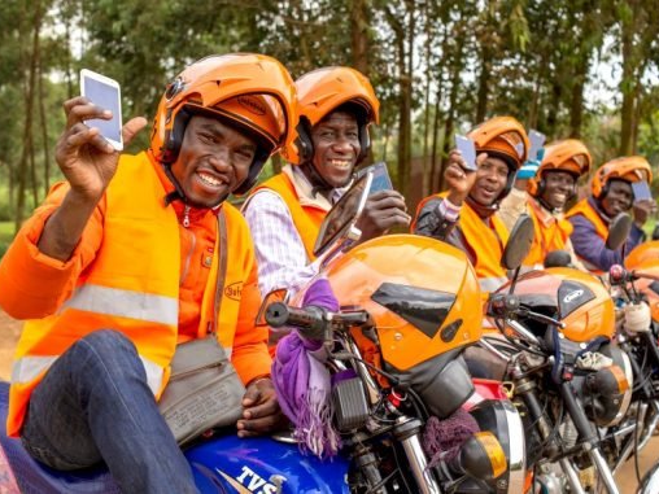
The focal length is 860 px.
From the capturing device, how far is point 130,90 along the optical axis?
17.0 m

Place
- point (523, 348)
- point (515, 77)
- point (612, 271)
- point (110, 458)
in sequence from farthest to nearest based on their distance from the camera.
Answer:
point (515, 77), point (612, 271), point (523, 348), point (110, 458)

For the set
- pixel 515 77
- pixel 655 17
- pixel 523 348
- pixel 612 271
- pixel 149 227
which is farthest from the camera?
pixel 515 77

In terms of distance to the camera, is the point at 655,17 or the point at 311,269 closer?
the point at 311,269

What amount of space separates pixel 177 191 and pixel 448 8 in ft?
26.4

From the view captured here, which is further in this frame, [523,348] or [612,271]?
[612,271]

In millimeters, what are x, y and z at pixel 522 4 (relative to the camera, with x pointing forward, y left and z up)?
(7861, -1747, 2202)

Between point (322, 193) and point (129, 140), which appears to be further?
point (322, 193)

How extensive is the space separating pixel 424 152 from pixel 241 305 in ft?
45.2

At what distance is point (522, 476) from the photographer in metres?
2.22

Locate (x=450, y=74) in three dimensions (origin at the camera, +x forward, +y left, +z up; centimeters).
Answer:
(1384, -194, 276)

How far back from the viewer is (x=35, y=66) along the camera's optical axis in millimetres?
21411

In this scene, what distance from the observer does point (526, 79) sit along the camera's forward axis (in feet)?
42.5

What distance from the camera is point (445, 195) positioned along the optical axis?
13.2 ft

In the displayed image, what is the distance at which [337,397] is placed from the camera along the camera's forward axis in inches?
82.6

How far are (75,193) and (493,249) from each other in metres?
2.87

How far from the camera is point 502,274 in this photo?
4533mm

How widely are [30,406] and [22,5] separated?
65.1ft

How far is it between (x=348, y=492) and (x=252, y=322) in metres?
0.97

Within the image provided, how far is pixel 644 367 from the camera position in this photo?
445cm

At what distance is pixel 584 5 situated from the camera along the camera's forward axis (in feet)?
32.8

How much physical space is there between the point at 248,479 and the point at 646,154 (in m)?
19.1

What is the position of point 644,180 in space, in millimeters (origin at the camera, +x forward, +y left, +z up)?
(6496, -2348, 494)
